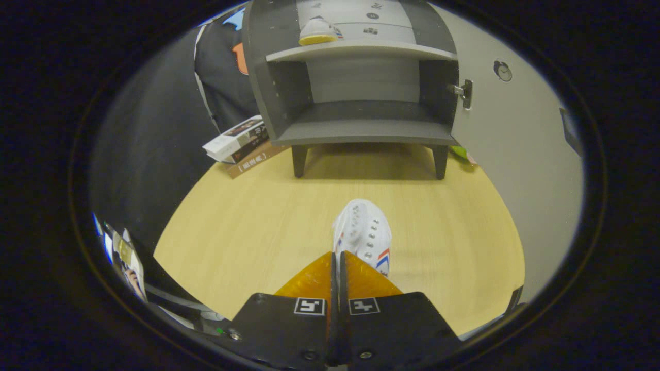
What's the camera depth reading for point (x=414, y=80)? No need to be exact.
14 inches
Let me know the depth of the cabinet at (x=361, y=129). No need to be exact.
11 inches
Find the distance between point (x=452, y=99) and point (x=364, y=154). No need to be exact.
11 inches
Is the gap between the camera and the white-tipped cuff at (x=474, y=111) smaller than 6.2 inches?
white-tipped cuff not found
